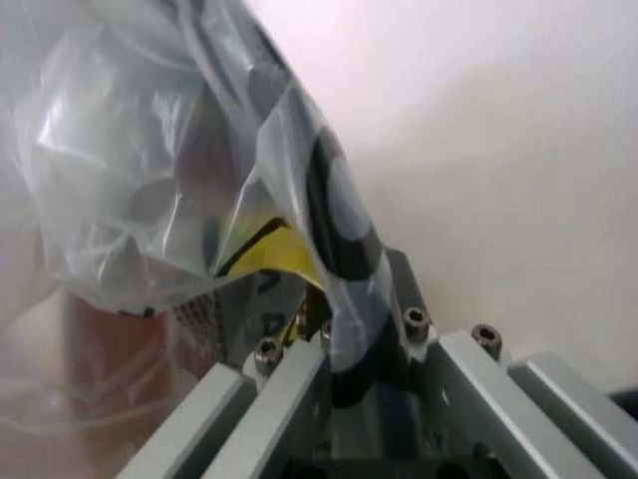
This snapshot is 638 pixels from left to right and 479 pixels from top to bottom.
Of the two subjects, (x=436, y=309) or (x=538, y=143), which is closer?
(x=538, y=143)

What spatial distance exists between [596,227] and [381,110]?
0.233m

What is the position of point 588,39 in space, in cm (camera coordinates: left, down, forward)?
(-23.6, -13.1, 27.8)

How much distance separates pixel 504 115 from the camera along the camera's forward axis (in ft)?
1.030

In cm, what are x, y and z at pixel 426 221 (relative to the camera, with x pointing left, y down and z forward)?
(-12.5, -1.7, 36.9)

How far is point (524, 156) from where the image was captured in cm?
32.0

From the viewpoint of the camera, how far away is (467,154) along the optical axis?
334 millimetres

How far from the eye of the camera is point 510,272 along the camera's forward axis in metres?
0.361

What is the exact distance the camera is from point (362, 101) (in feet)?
1.137

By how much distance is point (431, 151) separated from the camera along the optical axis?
344mm

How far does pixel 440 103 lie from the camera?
1.071 ft

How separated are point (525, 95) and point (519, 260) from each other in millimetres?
132

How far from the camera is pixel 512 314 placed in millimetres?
376

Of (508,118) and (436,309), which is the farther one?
(436,309)

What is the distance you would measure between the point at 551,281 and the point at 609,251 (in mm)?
54

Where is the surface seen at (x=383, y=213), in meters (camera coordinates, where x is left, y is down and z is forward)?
(-0.079, -0.025, 0.381)

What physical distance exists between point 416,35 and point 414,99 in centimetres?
4.5

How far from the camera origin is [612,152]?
0.982 ft
